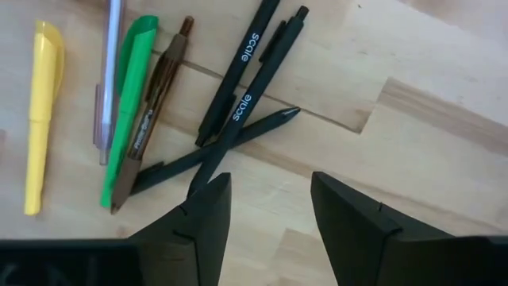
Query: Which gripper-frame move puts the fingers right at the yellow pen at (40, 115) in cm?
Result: 15.1 to the left, then 1.3 up, then 6.9 forward
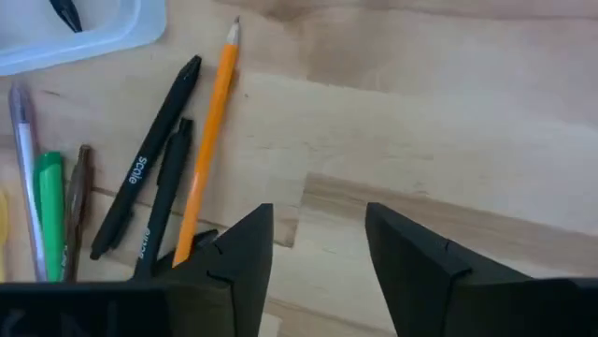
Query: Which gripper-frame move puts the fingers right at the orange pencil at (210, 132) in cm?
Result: 5.6 to the left, then 1.7 up, then 5.9 forward
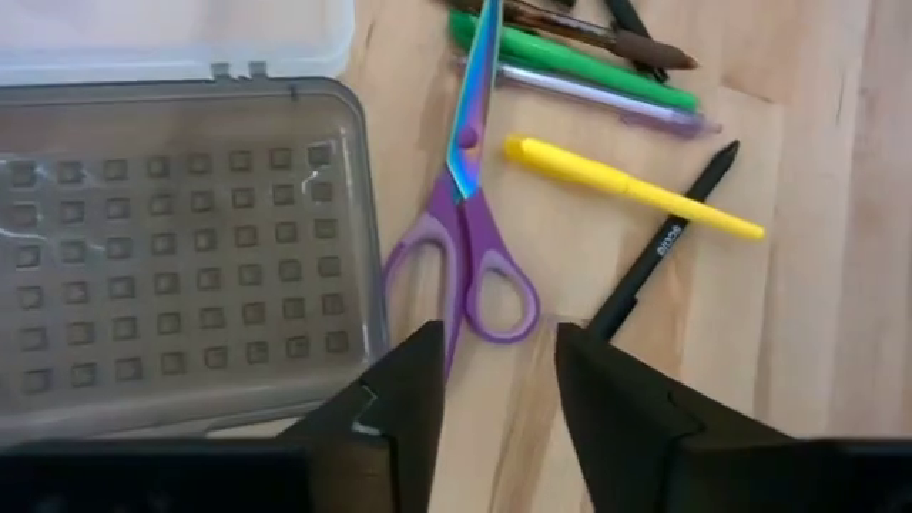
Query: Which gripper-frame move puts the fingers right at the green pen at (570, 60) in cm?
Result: 4.4 to the right, then 7.1 up, then 15.2 forward
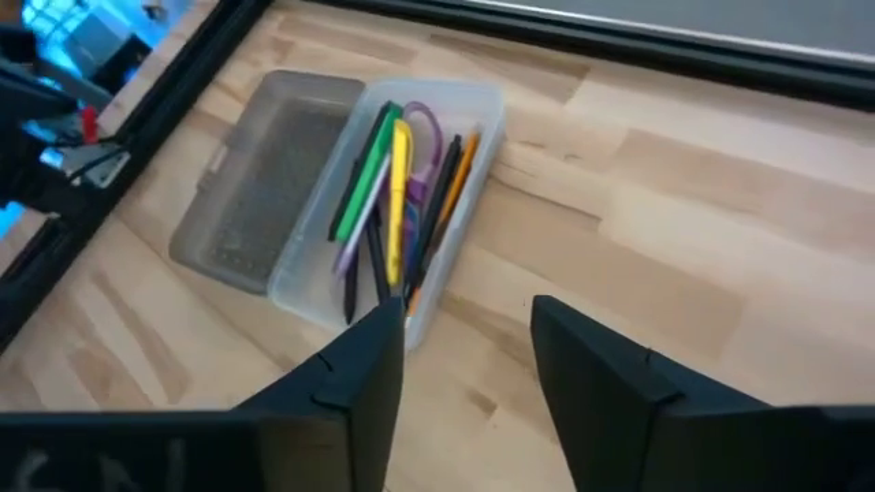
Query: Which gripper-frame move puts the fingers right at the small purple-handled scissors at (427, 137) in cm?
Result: 1.9 to the left, then 0.7 up, then 30.3 forward
